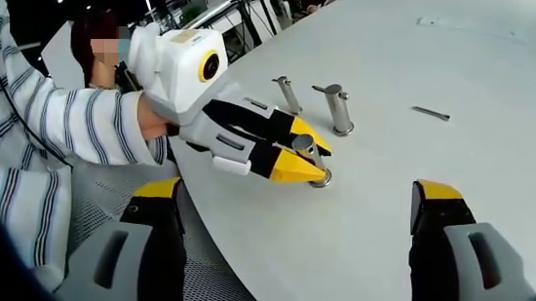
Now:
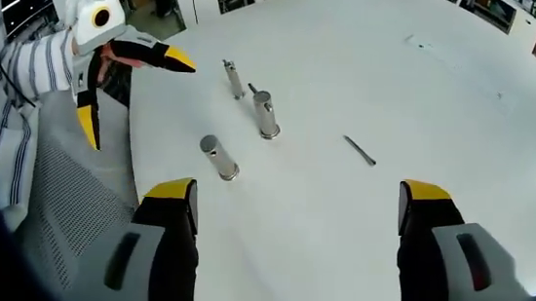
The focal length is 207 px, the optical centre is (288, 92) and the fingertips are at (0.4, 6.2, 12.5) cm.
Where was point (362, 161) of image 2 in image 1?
[437, 120]
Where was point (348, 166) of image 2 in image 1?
[427, 128]
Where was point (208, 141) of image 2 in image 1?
[302, 139]
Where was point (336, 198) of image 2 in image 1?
[433, 157]
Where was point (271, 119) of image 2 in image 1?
[345, 110]
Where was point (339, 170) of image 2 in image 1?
[423, 135]
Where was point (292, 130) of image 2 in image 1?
[364, 120]
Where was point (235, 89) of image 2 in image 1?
[292, 106]
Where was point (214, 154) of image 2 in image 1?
[312, 151]
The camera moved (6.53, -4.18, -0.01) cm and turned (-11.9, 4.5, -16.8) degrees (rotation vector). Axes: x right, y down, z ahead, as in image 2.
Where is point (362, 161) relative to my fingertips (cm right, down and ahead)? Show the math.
Match in image 1: (437, 120)
Lens distortion: too large to triangulate
Depth ≈ 22.1 cm
Right of the camera ≈ 8.7 cm
Down from the camera ≈ 8.1 cm
From the fingertips = (right, down, depth) − fingertips = (8.7, 8.1, 22.1) − (0.4, 6.2, 12.5) = (8.3, 1.9, 9.6) cm
Between the fingers? no
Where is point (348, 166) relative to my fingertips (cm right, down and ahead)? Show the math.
Match in image 1: (427, 128)
Lens distortion: too large to triangulate
Depth ≈ 21.9 cm
Right of the camera ≈ 6.8 cm
Down from the camera ≈ 8.4 cm
From the fingertips = (right, down, depth) − fingertips = (6.8, 8.4, 21.9) − (0.4, 6.2, 12.5) = (6.4, 2.2, 9.4) cm
Between the fingers? no
